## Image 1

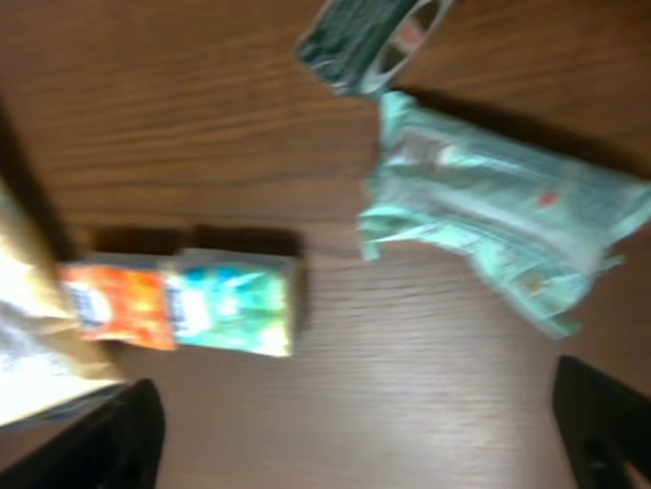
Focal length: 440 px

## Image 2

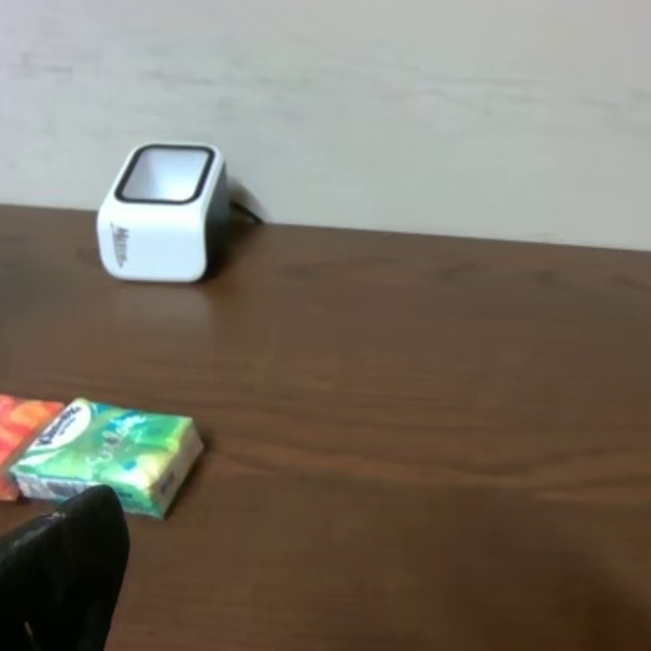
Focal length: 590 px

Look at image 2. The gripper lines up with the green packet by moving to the left.
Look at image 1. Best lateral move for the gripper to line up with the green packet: right.
